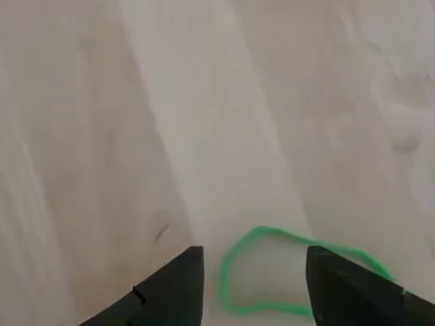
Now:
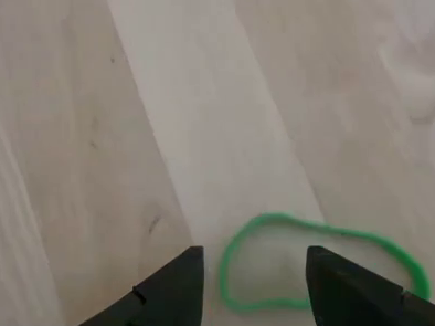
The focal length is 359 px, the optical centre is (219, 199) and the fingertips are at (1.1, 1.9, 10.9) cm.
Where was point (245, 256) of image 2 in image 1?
[242, 264]
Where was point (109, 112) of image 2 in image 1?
[123, 127]
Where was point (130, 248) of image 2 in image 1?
[138, 252]
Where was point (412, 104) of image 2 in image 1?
[395, 134]
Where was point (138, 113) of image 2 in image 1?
[150, 129]
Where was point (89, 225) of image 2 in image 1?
[101, 231]
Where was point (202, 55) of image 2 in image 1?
[211, 78]
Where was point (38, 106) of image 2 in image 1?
[54, 117]
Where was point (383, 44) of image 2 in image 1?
[374, 79]
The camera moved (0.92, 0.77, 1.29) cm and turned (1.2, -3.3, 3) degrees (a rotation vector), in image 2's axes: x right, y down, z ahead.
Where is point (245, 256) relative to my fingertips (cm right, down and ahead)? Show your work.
Same point in image 1: (242, 264)
Lens distortion: small
Corrected for the turn = (242, 264) rotated by (-1.2, 3.3, -3) degrees = (267, 270)
Shift in x = 267 - 245 = 22 px
Pixels from centre = 267 - 219 = 48 px
Depth = (focal length * move right - pixels from centre * move ahead) / shift = (359 * 0.92 - 48 * 1.29) / 22 = (330.28 - 61.92) / 22 = 268.36 / 22 = 12.2 cm
Right of the camera = (x - centre x) * depth / focal length = (245 - 219) * 12.2 / 359 = 0.9 cm
Down from the camera = (y - centre y) * depth / focal length = (256 - 199) * 12.2 / 359 = 1.9 cm
Offset = (right, down, depth) - fingertips = (0.9, 1.9, 12.2) - (1.1, 1.9, 10.9) = (-0.2, 0.0, 1.3) cm
Between the fingers? maybe
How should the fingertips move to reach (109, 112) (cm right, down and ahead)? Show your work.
Same point in image 1: (123, 127)
Lens distortion: small
Corrected for the turn = (123, 127) rotated by (-1.2, 3.3, -3) degrees = (142, 140)
Shift in x = 142 - 109 = 33 px
Pixels from centre = 142 - 219 = -77 px
Depth = (focal length * move right - pixels from centre * move ahead) / shift = (359 * 0.92 - (-77) * 1.29) / 33 = (330.28 - (-99.33)) / 33 = 429.61 / 33 = 13.0 cm
Right of the camera = (x - centre x) * depth / focal length = (109 - 219) * 13.0 / 359 = -4.0 cm
Down from the camera = (y - centre y) * depth / focal length = (112 - 199) * 13.0 / 359 = -3.2 cm
Offset = (right, down, depth) - fingertips = (-4.0, -3.2, 13.0) - (1.1, 1.9, 10.9) = (-5.1, -5.1, 2.1) cm
Between the fingers? no
